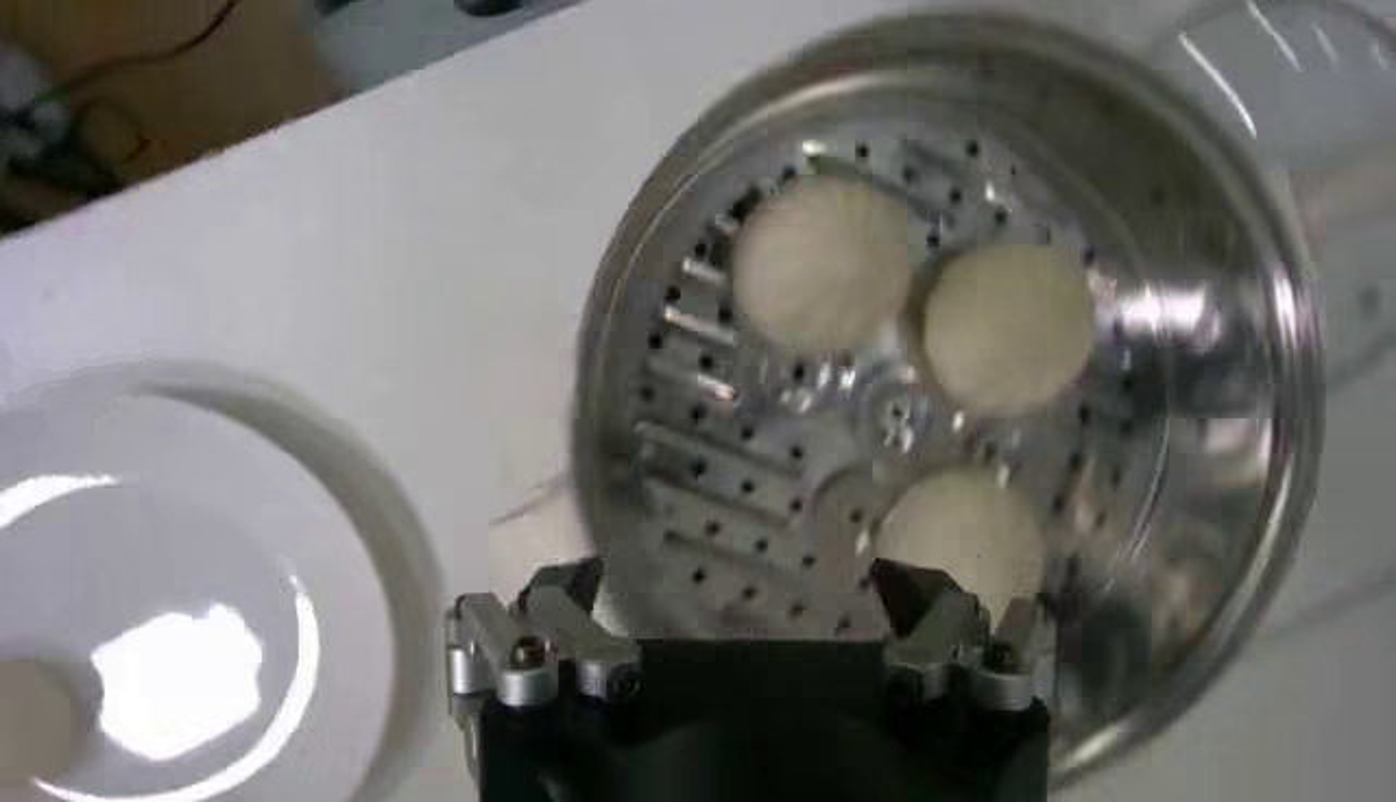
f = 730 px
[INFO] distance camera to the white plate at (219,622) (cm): 44
